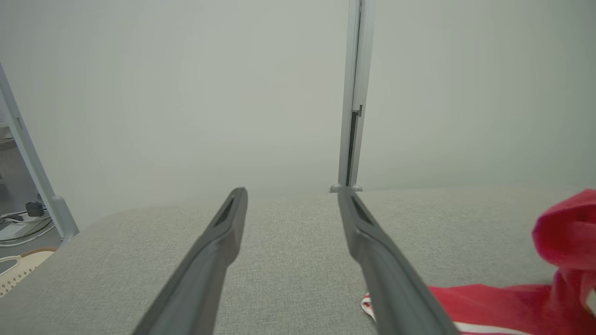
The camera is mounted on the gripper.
- Please identify which of the grey post seen at (354, 93) and pixel (327, 301) is nearest the camera. Reply in plain English.
- Pixel (327, 301) is closest.
- Distance from the grey post seen at (354, 93) to pixel (550, 157)? Reply in plain English.
- About 0.766 m.
- What's the z-distance of pixel (61, 16) from the camera? Reply in plain English.
- That's 0.552 m.
- Report the depth value at pixel (550, 157). Reply in plain English.
- The camera is 0.775 m from pixel (550, 157).
